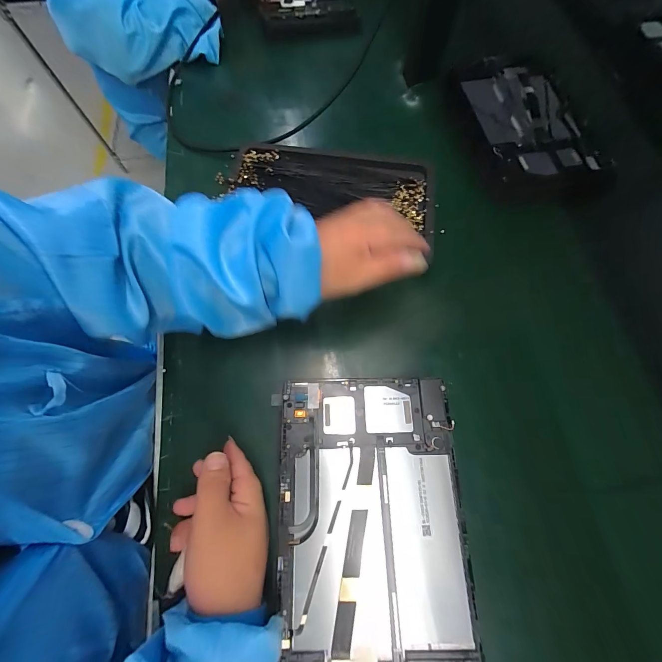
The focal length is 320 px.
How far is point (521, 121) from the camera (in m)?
0.424
